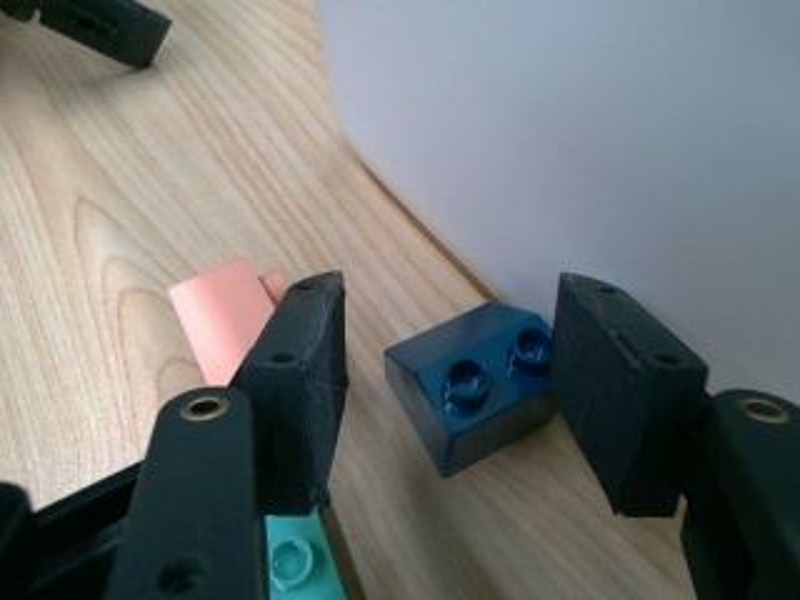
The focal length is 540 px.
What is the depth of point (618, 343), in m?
0.079
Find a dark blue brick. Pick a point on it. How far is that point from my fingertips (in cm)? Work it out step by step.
Where the fingertips would meet: at (448, 341), depth ≈ 11.2 cm
Dark blue brick: at (468, 368), depth ≈ 10.7 cm
Ahead = object depth − fingertip depth = 10.7 − 11.2 = -0.5 cm
Right of the fingertips ≈ 0.4 cm
Down from the fingertips ≈ 0.5 cm
Distance = √(ahead² + right² + down²) = √((-0.5)² + 0.4² + 0.5²) = 0.8 cm
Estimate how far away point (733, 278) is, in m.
0.085
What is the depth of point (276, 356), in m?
0.077
